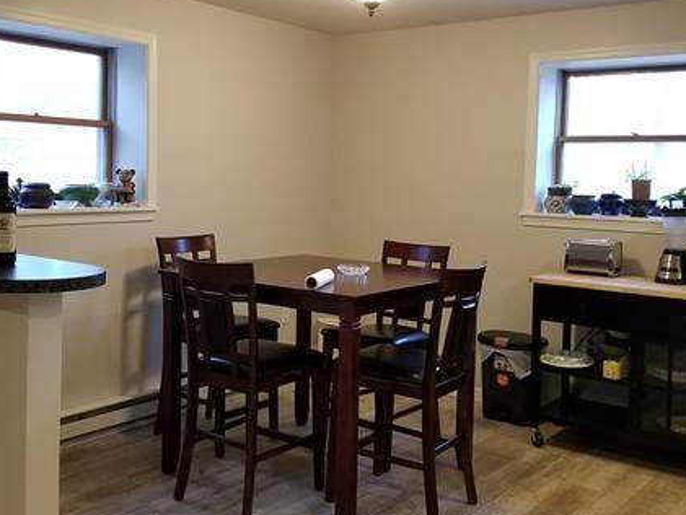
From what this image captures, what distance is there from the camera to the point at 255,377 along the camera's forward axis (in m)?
2.95

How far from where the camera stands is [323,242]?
5385mm

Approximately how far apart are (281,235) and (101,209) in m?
1.42

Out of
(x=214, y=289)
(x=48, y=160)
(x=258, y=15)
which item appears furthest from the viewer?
(x=258, y=15)

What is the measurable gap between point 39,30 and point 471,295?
2.34 meters

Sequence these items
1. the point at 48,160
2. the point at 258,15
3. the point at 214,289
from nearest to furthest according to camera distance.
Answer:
1. the point at 214,289
2. the point at 48,160
3. the point at 258,15

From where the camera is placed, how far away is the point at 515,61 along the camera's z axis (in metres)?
4.56

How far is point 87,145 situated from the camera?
4099 mm

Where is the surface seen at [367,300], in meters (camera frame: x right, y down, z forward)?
(0.09, 0.15, 2.84)

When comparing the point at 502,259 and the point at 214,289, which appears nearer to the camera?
the point at 214,289

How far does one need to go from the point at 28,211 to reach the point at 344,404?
1778mm

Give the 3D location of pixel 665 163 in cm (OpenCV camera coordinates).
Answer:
(176, -52, 439)

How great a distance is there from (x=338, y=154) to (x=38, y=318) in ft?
11.0

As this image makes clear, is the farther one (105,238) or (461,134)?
(461,134)

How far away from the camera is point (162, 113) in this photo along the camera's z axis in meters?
4.12

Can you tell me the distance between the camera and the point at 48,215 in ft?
11.8

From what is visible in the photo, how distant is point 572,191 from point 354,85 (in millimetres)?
1590

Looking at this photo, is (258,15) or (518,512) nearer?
(518,512)

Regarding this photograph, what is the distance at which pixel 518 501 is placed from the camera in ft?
10.9

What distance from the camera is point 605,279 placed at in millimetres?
4015

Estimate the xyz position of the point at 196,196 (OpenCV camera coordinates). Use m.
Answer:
(-0.83, -0.34, 4.39)

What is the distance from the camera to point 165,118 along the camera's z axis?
13.6 feet

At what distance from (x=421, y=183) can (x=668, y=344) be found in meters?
1.85
